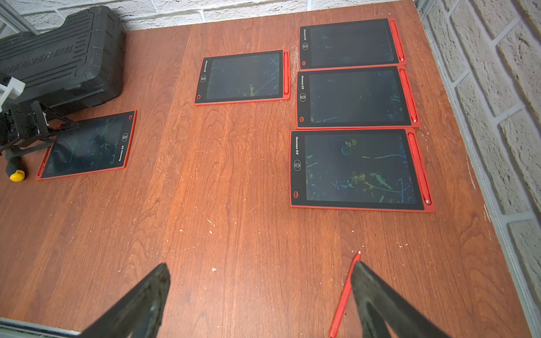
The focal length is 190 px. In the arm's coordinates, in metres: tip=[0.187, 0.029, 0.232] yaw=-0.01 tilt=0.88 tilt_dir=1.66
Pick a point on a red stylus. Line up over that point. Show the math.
Red stylus: at (345, 295)
Going straight down, the gripper lands at: (278, 261)
Gap right in the image ≈ 0.095 m
Gap up in the image ≈ -0.041 m
Image right, in the arm's axes = (cos(yaw), sin(yaw)) = (cos(-0.01), sin(-0.01)) = (1.000, -0.010)
Image up, in the arm's axes = (-sin(yaw), cos(yaw)) = (0.010, 1.000)
Move = gap right × image right + gap up × image up = 0.095 × (1.000, -0.010) + (-0.041) × (0.010, 1.000) = (0.095, -0.042) m
Goal = tip + move = (0.187, 0.029) + (0.095, -0.042) = (0.282, -0.013) m
Length of the move = √(0.095² + (-0.042)²) = 0.104 m
Lined up before the move (within 0.02 m)? 0.104 ≥ 0.02, so no
